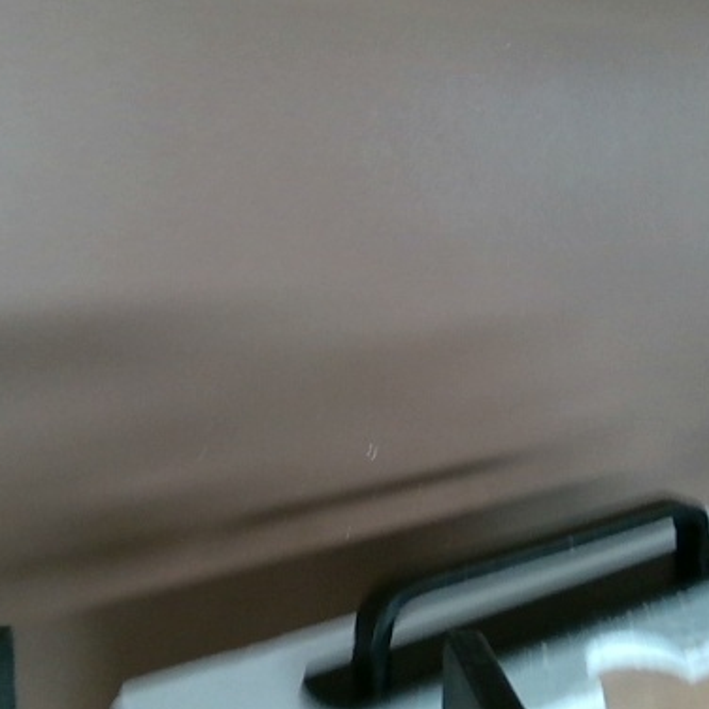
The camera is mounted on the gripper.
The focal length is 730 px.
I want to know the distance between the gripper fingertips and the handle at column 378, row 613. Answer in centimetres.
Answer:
It's 11.7 cm.
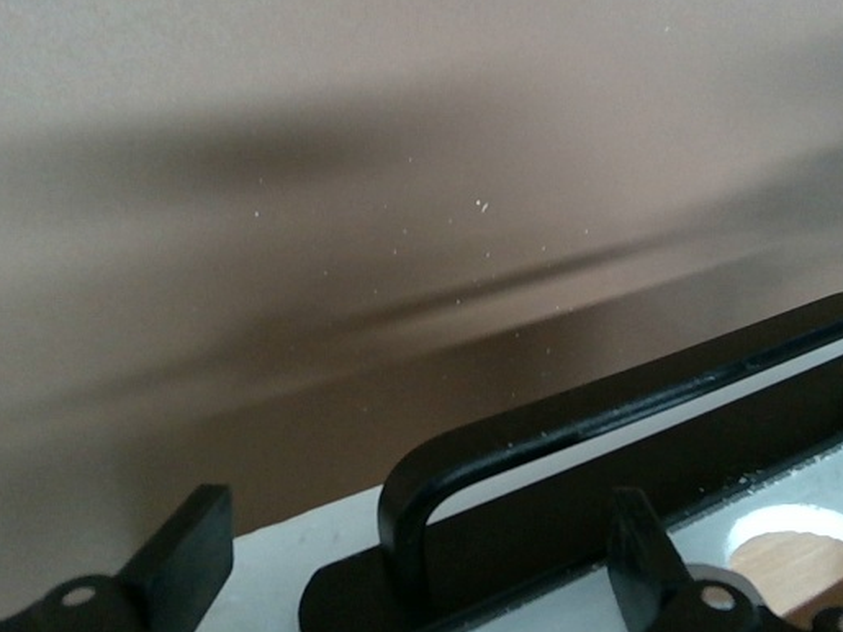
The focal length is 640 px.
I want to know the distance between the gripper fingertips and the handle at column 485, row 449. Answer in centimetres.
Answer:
It's 2.7 cm.
